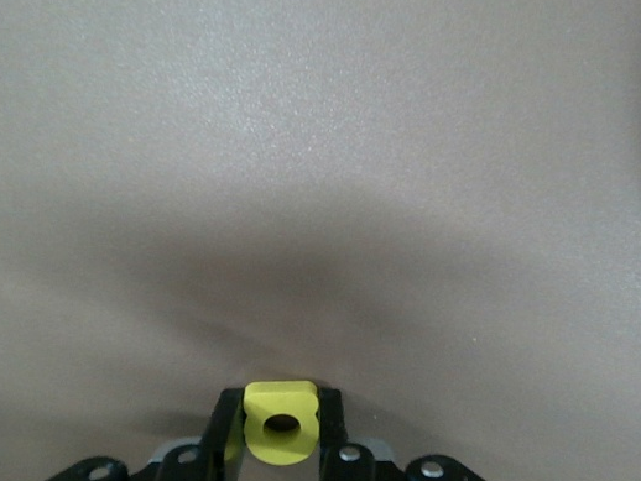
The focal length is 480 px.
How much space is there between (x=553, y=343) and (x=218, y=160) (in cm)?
12.7

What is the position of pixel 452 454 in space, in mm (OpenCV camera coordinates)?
(46, 75, 168)

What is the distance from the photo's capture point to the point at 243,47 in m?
0.144

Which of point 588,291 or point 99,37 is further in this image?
point 588,291

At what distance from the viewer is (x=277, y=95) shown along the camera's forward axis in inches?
5.76

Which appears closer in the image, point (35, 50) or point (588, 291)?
point (35, 50)

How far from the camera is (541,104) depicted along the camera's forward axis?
0.153m

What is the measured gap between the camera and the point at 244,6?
142mm

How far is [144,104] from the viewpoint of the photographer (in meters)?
0.144

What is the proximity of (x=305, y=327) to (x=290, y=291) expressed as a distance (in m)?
0.013

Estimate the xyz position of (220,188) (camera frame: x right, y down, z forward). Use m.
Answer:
(-0.031, -0.016, 0.149)

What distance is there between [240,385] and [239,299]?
0.029 metres

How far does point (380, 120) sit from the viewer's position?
5.90 inches

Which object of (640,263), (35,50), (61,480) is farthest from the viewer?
(640,263)

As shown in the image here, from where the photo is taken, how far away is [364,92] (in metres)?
0.148

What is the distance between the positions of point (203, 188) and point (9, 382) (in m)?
0.090

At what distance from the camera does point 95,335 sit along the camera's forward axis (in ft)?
0.500

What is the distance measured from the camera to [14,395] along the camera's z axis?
6.02 inches

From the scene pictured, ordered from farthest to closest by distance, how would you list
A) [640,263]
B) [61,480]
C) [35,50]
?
[640,263], [35,50], [61,480]

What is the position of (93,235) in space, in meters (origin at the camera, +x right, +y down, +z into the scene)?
(-0.071, -0.002, 0.148)

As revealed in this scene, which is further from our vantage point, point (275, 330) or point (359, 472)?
point (275, 330)

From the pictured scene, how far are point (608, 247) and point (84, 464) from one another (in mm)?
167

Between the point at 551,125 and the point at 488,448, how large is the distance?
0.112 meters
